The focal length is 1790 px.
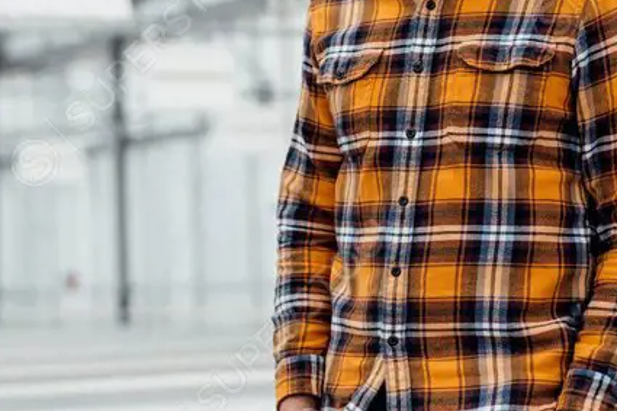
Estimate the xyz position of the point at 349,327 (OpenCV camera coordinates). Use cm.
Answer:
(4, 13, 191)

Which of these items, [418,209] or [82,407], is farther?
[82,407]

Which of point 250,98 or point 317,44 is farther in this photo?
point 250,98

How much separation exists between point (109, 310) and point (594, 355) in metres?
16.6

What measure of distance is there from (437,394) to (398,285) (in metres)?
0.12

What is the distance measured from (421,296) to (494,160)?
0.52ft

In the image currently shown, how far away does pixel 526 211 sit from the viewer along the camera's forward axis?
183 centimetres

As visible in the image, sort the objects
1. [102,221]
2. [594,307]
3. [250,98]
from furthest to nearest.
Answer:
[102,221] > [250,98] > [594,307]

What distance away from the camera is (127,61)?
17.2 metres

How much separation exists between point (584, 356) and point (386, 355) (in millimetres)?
209

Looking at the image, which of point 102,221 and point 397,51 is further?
point 102,221

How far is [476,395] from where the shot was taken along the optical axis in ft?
5.88

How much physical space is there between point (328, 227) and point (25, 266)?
18.6 metres

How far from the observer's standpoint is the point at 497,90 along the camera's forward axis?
6.05 feet

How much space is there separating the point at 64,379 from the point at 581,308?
4.27m

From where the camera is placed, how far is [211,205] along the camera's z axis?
16.4 metres

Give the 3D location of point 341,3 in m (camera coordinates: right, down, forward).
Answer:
(0.04, -0.23, 2.01)

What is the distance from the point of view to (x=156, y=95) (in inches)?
409

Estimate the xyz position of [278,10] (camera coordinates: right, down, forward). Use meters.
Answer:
(-0.26, -1.68, 15.39)

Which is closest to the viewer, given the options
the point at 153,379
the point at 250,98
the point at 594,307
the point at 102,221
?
the point at 594,307

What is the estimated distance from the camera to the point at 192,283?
54.3ft

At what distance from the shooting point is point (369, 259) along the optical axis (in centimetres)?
190

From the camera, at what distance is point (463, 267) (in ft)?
6.02
